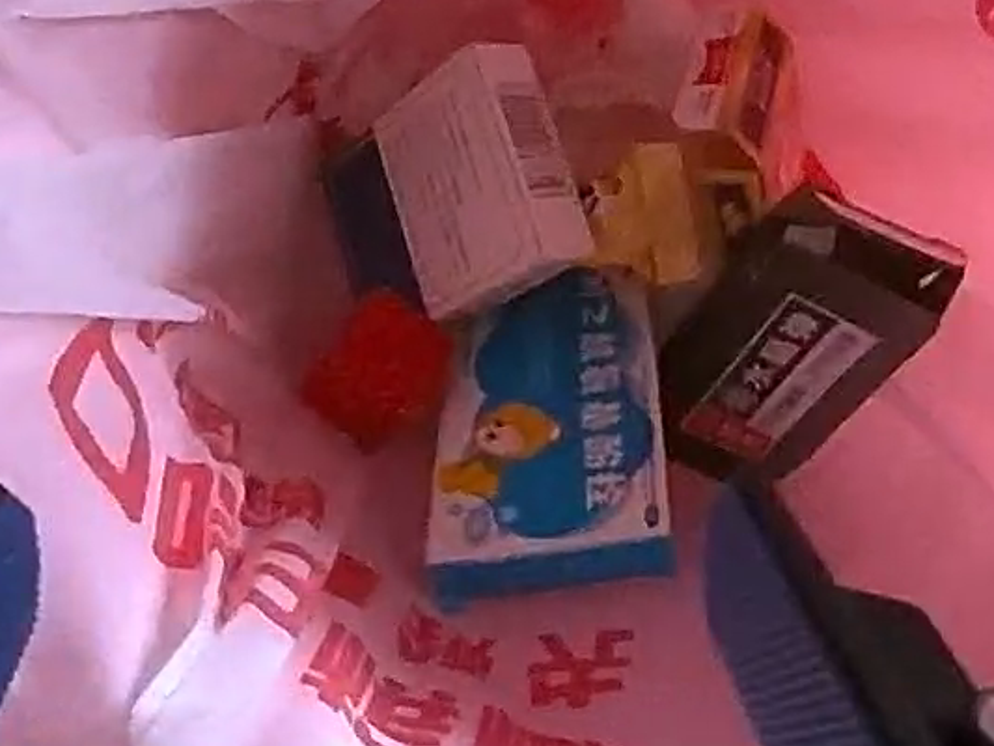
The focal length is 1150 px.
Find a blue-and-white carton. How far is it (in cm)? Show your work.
Pixel: (552, 444)
Endpoints: (437, 442), (658, 422)
Size in the image = sqrt((658 - 437)^2 + (442 - 422)^2) = 222 px
Real size ≈ 5.8 cm
Distance = focal length * real size / size in the image = 1150 * 5.8 / 222 = 30.0 cm
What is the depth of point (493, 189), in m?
0.306
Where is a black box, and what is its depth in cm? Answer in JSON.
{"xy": [810, 357], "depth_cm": 28.7}
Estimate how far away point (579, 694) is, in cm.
23.8
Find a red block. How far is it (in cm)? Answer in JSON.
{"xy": [375, 370], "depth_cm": 30.9}
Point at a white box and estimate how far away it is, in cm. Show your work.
Pixel: (478, 179)
Endpoints: (440, 63), (516, 292)
Size in the image = sqrt((516 - 440)^2 + (292 - 63)^2) = 241 px
Real size ≈ 6.6 cm
Distance = focal length * real size / size in the image = 1150 * 6.6 / 241 = 31.5 cm
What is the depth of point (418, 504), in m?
0.294
